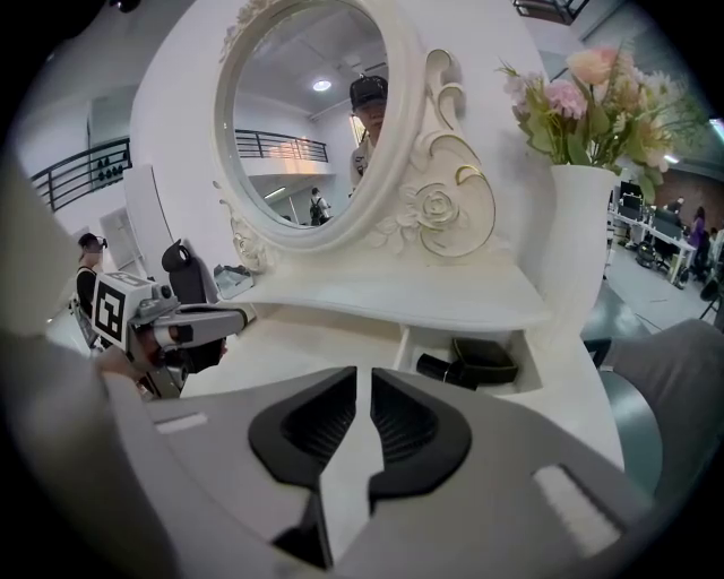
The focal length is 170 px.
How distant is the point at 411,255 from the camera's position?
11.04 inches

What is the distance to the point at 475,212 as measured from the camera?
0.670 feet

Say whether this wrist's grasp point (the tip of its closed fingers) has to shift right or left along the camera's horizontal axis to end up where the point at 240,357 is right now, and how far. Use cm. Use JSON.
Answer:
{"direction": "left", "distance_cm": 26.6}

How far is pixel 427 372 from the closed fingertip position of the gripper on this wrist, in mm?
123

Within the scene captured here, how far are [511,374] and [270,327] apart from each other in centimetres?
46.6

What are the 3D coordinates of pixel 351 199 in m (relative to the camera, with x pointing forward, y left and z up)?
(0.261, 0.024, 0.140)

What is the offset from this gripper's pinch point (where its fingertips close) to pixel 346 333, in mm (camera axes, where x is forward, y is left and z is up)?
(212, 30, -39)

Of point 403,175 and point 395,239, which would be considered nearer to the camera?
point 403,175

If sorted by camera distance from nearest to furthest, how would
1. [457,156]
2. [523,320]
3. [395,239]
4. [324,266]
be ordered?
[523,320] → [457,156] → [395,239] → [324,266]

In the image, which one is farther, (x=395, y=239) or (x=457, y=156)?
(x=395, y=239)

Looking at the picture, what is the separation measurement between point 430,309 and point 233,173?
565 mm

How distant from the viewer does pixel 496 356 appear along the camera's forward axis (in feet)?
0.516

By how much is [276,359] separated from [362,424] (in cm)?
20.8

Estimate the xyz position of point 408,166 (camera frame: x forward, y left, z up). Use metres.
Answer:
(0.210, -0.061, 0.169)

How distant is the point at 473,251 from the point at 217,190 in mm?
665

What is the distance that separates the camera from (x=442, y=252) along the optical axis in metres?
0.254

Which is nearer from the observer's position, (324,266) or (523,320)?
(523,320)

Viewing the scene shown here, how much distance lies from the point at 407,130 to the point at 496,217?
0.563 ft

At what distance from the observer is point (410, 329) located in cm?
20.0

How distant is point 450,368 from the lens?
168 mm

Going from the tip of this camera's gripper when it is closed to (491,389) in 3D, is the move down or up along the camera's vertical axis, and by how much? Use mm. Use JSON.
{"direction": "down", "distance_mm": 65}

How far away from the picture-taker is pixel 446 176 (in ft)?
0.654

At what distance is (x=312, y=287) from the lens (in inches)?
12.66

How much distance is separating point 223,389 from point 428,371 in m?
0.356

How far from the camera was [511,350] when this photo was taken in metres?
0.166

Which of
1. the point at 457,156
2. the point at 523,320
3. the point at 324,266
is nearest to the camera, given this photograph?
the point at 523,320

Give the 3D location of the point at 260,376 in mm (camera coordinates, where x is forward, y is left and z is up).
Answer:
(257, 189, -164)
